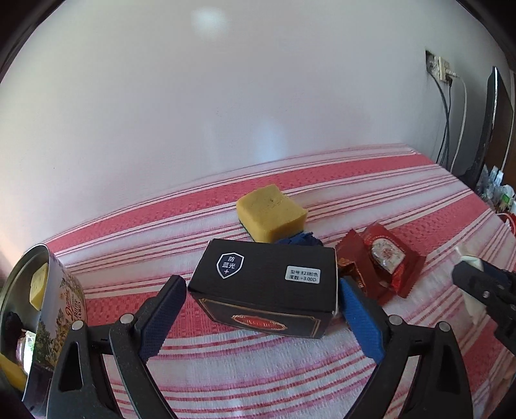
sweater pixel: not in the image
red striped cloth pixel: (225, 371)
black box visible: yes
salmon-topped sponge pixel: no salmon-topped sponge in view
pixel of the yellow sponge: (271, 212)
